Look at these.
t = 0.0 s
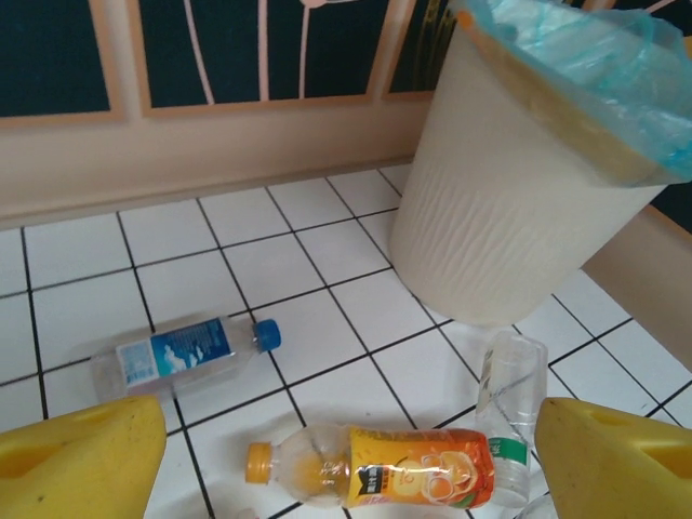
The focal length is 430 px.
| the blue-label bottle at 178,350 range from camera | 36.7 centimeters |
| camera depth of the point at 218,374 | 40.5 centimeters |
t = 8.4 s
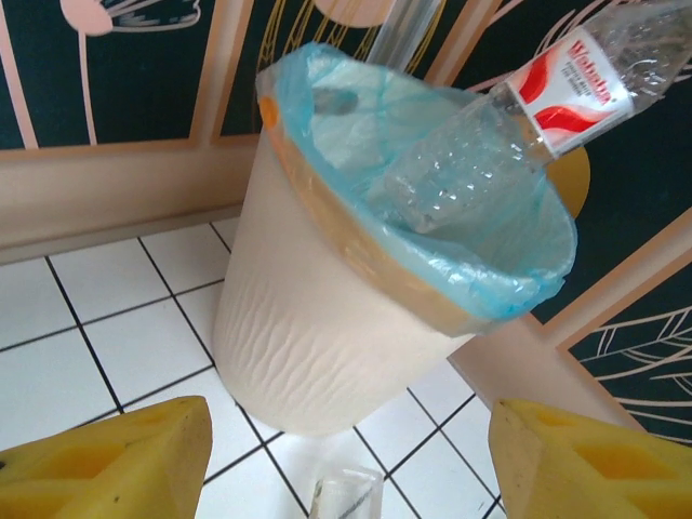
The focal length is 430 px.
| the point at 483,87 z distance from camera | 54.9 centimeters |
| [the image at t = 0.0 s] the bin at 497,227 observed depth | 40.2 centimeters |
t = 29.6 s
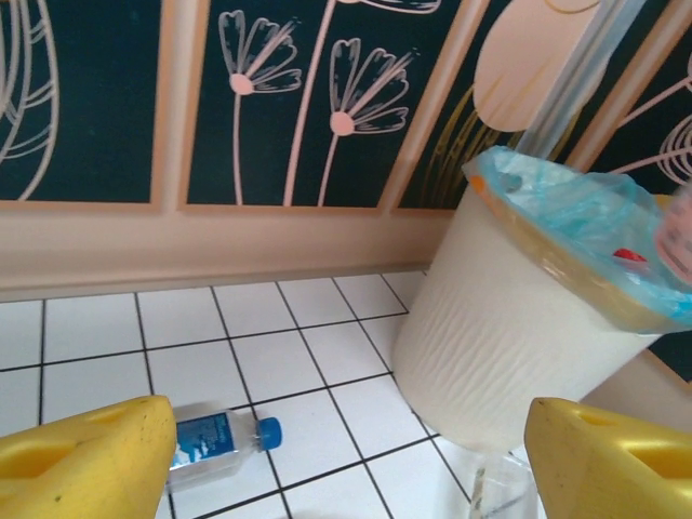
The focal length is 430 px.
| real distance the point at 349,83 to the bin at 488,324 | 34.4 centimeters |
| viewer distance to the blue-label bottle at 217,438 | 38.8 centimeters |
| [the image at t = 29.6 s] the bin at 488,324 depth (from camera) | 43.1 centimeters |
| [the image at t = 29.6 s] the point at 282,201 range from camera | 62.4 centimeters |
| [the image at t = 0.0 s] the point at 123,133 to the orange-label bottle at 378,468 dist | 46.5 centimeters |
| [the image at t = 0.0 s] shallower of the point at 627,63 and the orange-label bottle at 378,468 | the orange-label bottle at 378,468 |
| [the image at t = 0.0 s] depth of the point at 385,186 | 69.1 centimeters |
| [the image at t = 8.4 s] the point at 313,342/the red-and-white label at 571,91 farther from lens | the point at 313,342 |
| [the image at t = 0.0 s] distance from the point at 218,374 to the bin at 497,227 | 29.8 centimeters |
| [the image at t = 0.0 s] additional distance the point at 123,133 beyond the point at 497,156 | 14.6 centimeters |
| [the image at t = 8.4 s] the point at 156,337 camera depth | 45.8 centimeters |
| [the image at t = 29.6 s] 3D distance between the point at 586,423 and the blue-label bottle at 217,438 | 37.3 centimeters |
